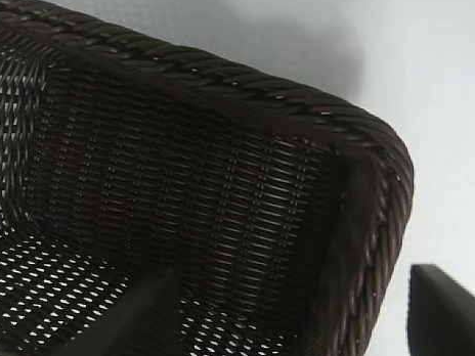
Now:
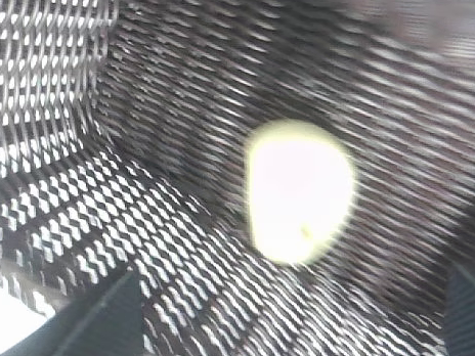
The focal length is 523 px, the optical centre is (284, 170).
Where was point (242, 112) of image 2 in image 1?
[128, 185]
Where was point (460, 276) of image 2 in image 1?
on the gripper
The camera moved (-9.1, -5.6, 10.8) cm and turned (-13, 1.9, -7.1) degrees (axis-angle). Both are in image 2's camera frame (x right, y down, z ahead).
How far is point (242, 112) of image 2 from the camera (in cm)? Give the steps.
In image 1: (128, 185)
Lens distortion: small
Without the rotation = (128, 185) rotated by (13, -1.9, 7.1) degrees = (112, 43)
Disparity in x = 112 − 242 = -130 px
Pixels from centre = 112 − 284 = -172 px
Depth = (focal length × move right − pixels from centre × move ahead) ÷ disparity = (523 × (-9.1) − (-172) × 10.8) ÷ (-130) = (-4759.3 − (-1857.6)) ÷ (-130) = -2901.7 ÷ (-130) = 22.3 cm
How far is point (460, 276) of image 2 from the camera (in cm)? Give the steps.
In image 1: it moves with the camera, so can't triangulate
Depth ≈ 11.2 cm
